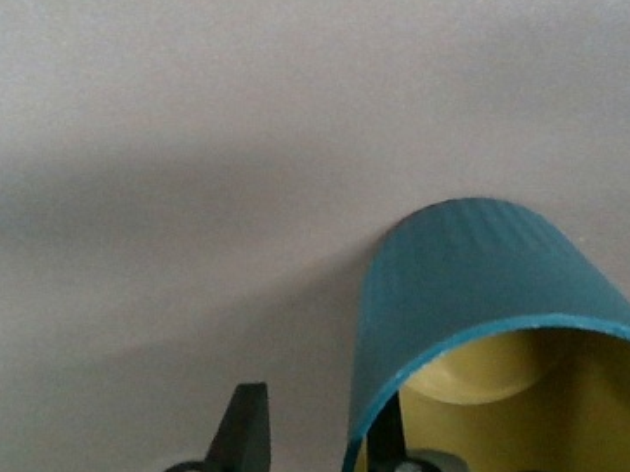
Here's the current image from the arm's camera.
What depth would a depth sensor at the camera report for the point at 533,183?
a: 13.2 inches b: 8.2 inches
b

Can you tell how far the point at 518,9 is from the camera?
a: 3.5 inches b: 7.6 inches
b

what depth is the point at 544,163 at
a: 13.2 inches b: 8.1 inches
b

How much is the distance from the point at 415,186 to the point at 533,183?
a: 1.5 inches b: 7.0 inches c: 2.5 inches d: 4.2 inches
a

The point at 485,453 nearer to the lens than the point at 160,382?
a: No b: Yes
b

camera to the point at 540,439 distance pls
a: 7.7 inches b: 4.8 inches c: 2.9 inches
a

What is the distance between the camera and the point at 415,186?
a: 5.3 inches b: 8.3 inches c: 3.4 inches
b

